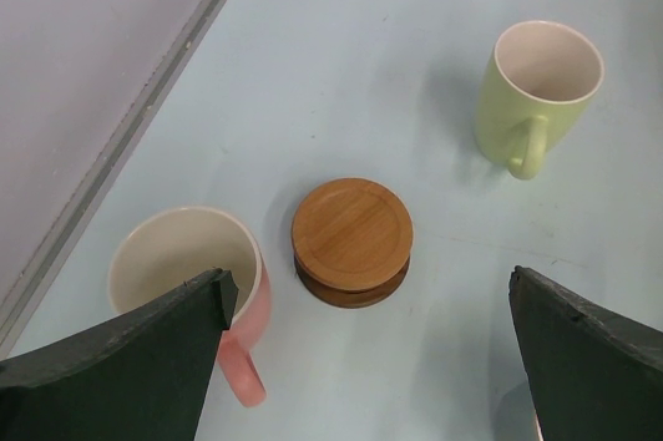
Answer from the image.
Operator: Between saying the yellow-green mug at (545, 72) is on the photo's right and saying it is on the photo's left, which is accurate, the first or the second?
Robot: The first.
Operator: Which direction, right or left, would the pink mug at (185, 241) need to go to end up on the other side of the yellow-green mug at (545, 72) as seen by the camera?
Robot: Right.
